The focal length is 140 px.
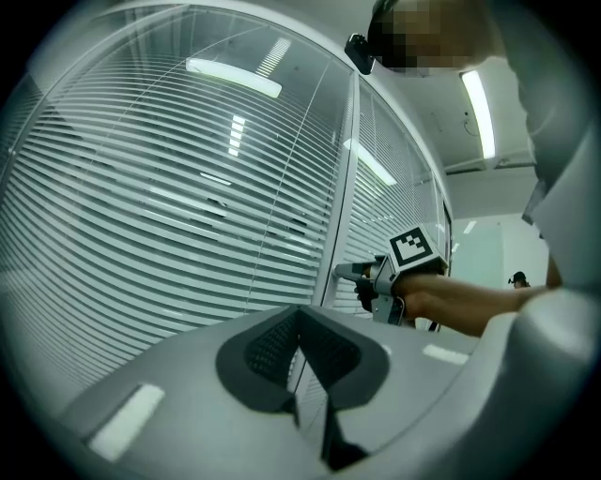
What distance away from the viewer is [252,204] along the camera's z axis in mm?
275

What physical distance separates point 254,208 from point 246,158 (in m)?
0.111

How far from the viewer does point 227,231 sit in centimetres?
24.7

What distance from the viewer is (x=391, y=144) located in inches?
23.82

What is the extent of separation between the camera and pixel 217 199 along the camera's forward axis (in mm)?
237

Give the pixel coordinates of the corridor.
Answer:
(519, 279)

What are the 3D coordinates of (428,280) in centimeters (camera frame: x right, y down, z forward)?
(17.5, 5.8, 15.1)

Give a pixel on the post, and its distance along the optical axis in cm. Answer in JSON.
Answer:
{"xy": [343, 187], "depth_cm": 37.0}

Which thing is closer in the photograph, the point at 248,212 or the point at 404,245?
the point at 404,245

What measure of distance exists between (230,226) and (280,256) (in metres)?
0.116

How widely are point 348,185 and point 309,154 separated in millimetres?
137

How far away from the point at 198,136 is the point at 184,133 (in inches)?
1.25

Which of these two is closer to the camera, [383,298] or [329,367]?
[329,367]

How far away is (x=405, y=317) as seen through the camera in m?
0.171

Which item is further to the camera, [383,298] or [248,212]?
[248,212]

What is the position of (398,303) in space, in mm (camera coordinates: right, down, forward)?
(150, 99, 181)

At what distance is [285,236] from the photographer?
302mm

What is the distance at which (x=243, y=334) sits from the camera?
0.060 meters

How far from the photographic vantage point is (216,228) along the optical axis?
237 millimetres
